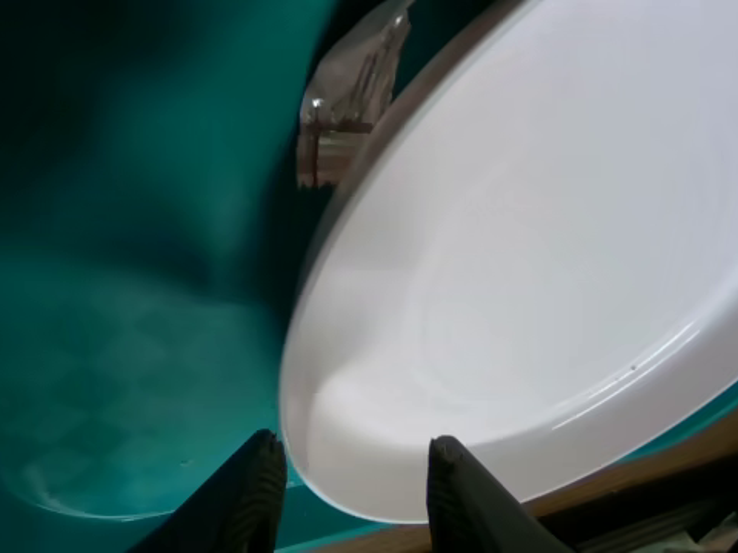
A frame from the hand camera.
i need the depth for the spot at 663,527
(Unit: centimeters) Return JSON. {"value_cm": 34.6}
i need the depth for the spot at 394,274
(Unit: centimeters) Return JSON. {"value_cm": 11.5}
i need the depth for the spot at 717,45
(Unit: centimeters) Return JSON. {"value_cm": 10.9}
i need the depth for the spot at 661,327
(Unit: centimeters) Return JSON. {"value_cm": 17.5}
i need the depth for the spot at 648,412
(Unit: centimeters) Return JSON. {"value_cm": 18.5}
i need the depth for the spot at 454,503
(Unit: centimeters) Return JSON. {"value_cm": 7.6}
